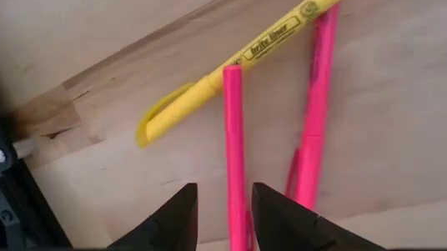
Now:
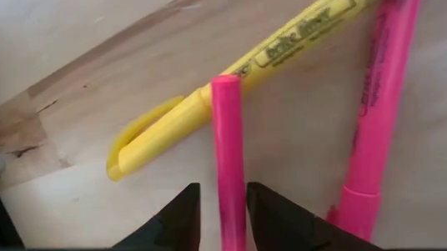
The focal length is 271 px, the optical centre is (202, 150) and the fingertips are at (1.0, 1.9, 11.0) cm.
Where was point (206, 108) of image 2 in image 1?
[213, 90]
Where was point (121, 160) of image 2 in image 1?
[148, 130]
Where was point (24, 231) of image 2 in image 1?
[54, 201]
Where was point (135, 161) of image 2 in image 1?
[159, 130]
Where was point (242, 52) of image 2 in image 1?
[234, 51]
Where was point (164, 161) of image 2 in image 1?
[180, 131]
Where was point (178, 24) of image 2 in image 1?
[185, 32]
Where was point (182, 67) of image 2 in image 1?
[190, 62]
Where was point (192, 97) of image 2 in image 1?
[202, 82]
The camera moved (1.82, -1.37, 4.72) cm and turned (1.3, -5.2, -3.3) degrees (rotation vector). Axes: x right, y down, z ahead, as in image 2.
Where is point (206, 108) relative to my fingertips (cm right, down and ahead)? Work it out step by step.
Same point in image 1: (213, 90)
Lens distortion: small
Without the rotation = (213, 90) rotated by (-1.3, 5.2, 3.3) degrees = (241, 97)
Disparity in x = 241 - 206 = 35 px
Pixels from centre = 241 - 202 = 39 px
Depth = (focal length · move right - pixels from centre · move ahead) / disparity = (271 · 1.82 - 39 · 4.72) / 35 = (493.22 - 184.08) / 35 = 309.14 / 35 = 8.8 cm
Right of the camera = (x - centre x) · depth / focal length = (206 - 202) · 8.8 / 271 = 0.1 cm
Down from the camera = (y - centre y) · depth / focal length = (108 - 150) · 8.8 / 271 = -1.4 cm
Offset = (right, down, depth) - fingertips = (0.1, -1.4, 8.8) - (1.0, 1.9, 11.0) = (-0.9, -3.3, -2.2) cm
Is that point where the fingertips would close? no
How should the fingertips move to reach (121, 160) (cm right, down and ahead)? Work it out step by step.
Same point in image 1: (148, 130)
Lens distortion: small
Without the rotation = (148, 130) rotated by (-1.3, 5.2, 3.3) degrees = (174, 134)
Disparity in x = 174 - 121 = 53 px
Pixels from centre = 174 - 202 = -28 px
Depth = (focal length · move right - pixels from centre · move ahead) / disparity = (271 · 1.82 - (-28) · 4.72) / 53 = (493.22 - (-132.16)) / 53 = 625.38 / 53 = 11.8 cm
Right of the camera = (x - centre x) · depth / focal length = (121 - 202) · 11.8 / 271 = -3.5 cm
Down from the camera = (y - centre y) · depth / focal length = (160 - 150) · 11.8 / 271 = 0.4 cm
Offset = (right, down, depth) - fingertips = (-3.5, 0.4, 11.8) - (1.0, 1.9, 11.0) = (-4.5, -1.5, 0.8) cm
Is that point where the fingertips would close? maybe
